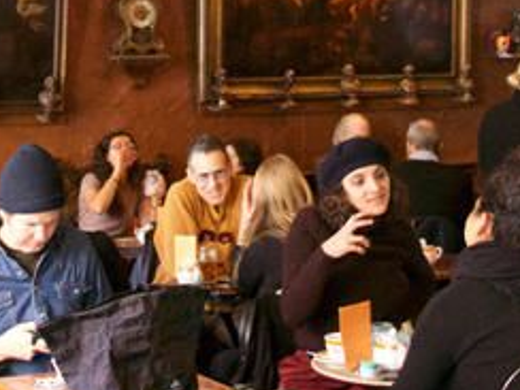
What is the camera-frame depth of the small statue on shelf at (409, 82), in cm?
1036.7
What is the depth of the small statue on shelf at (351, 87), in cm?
1013.3
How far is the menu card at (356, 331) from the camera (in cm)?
419.1
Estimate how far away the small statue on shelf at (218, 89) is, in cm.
964.8
